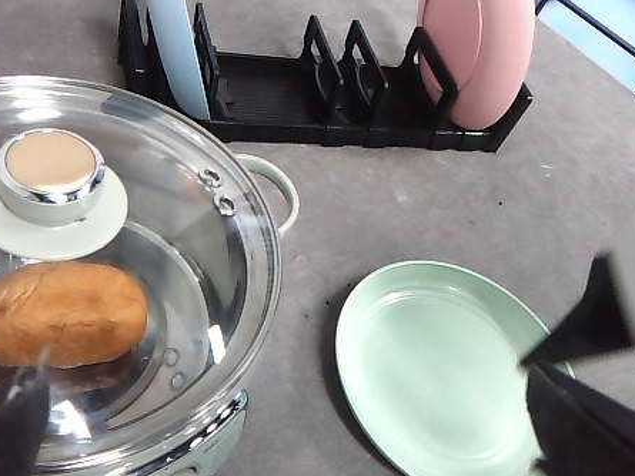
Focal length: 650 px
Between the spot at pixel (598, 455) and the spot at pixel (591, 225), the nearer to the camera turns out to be the spot at pixel (598, 455).
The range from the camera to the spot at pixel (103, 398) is 400 mm.
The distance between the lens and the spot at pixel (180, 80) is 525 mm.
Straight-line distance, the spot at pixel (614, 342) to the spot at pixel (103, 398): 295 mm.
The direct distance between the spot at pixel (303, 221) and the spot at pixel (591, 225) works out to 328 mm.
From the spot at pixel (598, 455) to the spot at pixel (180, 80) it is 484 mm.
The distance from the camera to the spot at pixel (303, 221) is 588 mm.
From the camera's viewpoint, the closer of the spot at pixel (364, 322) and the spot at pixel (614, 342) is the spot at pixel (614, 342).
